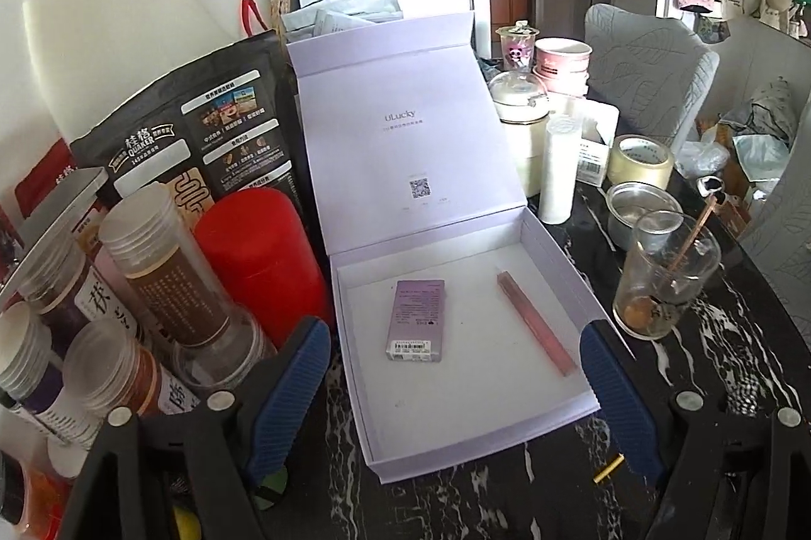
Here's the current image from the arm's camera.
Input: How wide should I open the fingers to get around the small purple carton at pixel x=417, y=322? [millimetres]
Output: about 53 millimetres
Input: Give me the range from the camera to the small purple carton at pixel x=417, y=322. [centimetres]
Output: about 36.3 centimetres
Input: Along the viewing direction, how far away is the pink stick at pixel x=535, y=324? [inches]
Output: about 14.2 inches
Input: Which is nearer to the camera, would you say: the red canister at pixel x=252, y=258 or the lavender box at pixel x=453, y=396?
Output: the red canister
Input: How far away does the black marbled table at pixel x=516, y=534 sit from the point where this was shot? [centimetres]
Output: about 21.9 centimetres
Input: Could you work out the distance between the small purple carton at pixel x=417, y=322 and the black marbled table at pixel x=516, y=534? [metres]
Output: about 0.218 metres
